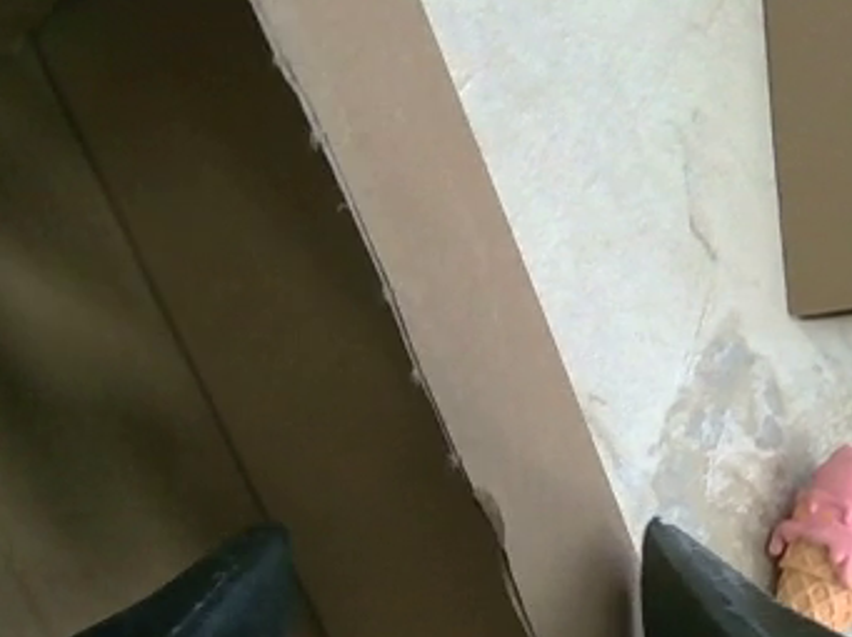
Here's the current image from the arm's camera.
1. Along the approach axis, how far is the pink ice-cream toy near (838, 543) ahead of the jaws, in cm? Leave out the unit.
9
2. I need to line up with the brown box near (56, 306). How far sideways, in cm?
left by 8
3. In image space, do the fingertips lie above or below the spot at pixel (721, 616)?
above
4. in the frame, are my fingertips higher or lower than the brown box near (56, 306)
lower
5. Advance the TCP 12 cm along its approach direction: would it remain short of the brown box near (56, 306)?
no
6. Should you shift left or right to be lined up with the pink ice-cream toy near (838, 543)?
right
